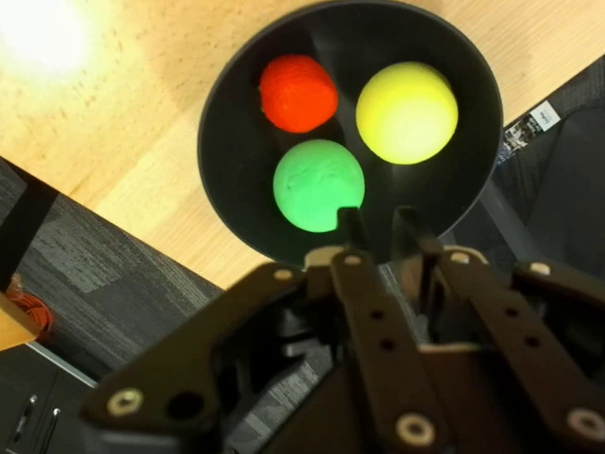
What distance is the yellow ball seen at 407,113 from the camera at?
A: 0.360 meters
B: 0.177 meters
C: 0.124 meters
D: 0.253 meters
D: 0.253 meters
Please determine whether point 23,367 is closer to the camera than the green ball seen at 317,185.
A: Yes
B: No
B: No
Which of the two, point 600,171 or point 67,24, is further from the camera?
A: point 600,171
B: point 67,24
A: point 600,171
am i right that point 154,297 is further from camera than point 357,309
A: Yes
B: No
A: Yes
